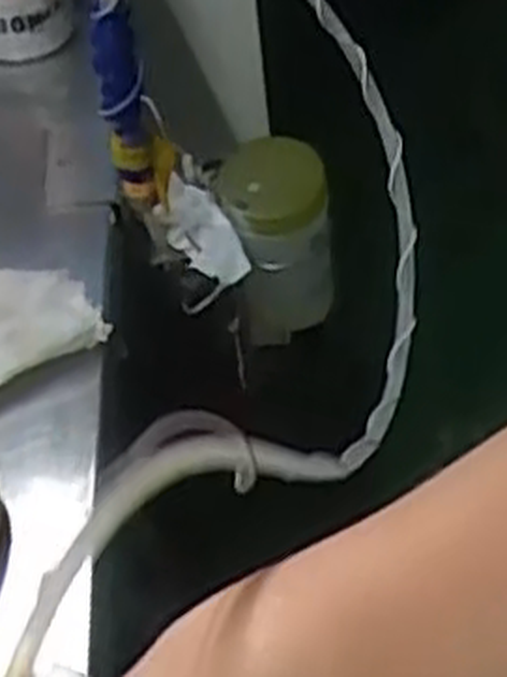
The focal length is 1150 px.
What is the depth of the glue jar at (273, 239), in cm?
85.9
